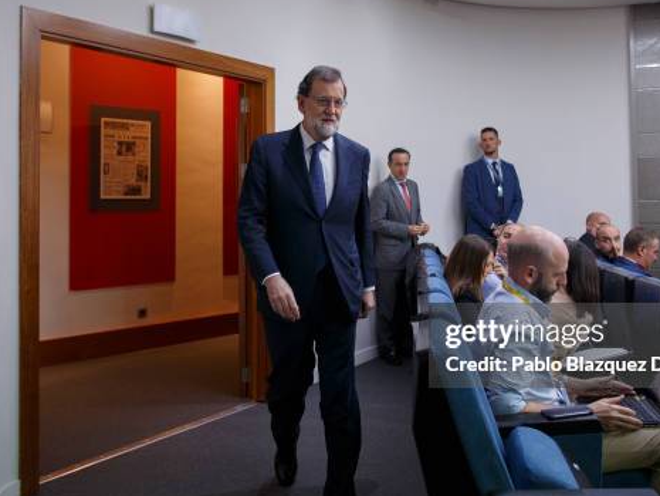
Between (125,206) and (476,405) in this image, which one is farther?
(125,206)

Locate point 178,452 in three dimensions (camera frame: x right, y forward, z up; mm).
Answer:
(-683, 3097, -921)

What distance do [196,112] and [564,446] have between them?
4789 mm

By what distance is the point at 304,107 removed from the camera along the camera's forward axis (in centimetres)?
231

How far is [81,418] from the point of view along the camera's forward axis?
364cm

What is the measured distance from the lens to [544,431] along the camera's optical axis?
170cm

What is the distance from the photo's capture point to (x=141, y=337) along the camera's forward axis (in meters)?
5.46

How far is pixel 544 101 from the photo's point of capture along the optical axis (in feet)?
19.7

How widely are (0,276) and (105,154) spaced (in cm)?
299

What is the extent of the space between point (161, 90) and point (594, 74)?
3.71 metres

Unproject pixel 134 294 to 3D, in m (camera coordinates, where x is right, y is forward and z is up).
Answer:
(-1.57, 5.51, -0.37)

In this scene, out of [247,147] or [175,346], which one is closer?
[247,147]

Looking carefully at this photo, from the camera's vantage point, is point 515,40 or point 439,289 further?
point 515,40

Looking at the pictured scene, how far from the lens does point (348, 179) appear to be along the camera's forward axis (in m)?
2.33

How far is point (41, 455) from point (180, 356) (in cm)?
220

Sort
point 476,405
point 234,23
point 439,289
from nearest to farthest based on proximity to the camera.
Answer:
point 476,405
point 439,289
point 234,23

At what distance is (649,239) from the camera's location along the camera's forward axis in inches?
151

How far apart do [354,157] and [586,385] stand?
42.8 inches

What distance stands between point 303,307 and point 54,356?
10.9 ft

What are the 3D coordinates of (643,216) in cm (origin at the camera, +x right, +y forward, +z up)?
(269, 578, 27)

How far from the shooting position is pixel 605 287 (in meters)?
3.34

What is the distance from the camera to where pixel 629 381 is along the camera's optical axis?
2.72 metres

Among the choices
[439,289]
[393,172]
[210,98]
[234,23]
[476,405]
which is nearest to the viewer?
[476,405]
